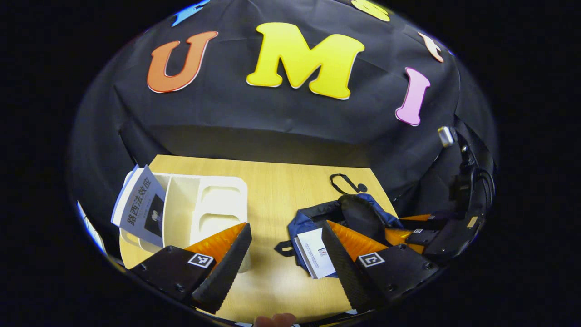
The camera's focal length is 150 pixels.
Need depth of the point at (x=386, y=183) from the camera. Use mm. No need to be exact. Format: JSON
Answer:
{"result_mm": 659}
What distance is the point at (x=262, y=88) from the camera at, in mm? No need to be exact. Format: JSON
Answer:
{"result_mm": 369}
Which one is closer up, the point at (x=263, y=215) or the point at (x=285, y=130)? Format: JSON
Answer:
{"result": "point at (x=263, y=215)"}
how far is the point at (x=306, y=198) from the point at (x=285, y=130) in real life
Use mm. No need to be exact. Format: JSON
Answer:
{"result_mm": 280}
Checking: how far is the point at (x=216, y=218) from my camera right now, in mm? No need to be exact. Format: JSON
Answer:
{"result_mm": 227}
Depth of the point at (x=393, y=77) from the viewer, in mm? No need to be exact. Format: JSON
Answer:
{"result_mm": 312}
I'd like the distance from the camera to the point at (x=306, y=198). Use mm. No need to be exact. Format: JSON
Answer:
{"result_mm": 491}
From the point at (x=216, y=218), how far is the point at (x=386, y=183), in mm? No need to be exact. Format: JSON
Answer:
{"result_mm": 792}
